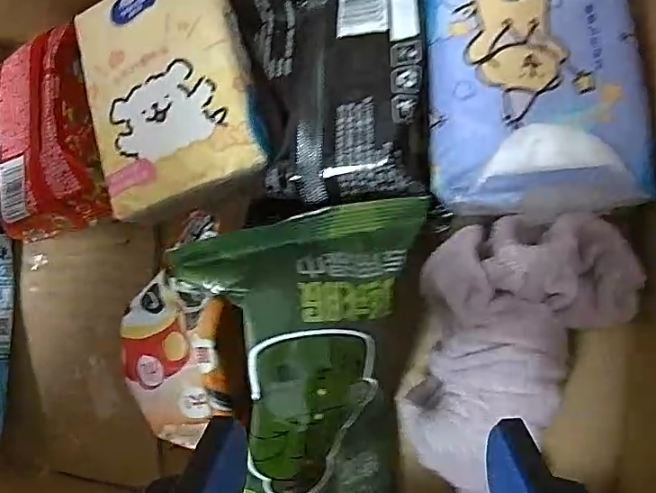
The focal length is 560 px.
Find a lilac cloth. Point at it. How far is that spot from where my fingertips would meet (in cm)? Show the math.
Where the fingertips would meet: pixel (367, 443), depth ≈ 12.9 cm
Lilac cloth: pixel (514, 325), depth ≈ 15.8 cm
Ahead = object depth − fingertip depth = 15.8 − 12.9 = 2.9 cm
Right of the fingertips ≈ 4.3 cm
Down from the fingertips ≈ -2.6 cm
Straight-line distance = √(ahead² + right² + down²) = √(2.9² + 4.3² + (-2.6)²) = 5.8 cm
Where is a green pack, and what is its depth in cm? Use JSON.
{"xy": [325, 361], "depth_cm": 15.9}
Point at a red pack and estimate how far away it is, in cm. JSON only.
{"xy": [46, 136], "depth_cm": 20.2}
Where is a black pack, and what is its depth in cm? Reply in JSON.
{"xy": [343, 64], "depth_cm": 18.6}
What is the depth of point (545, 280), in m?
0.15
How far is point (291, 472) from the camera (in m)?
0.16
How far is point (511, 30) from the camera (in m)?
0.17
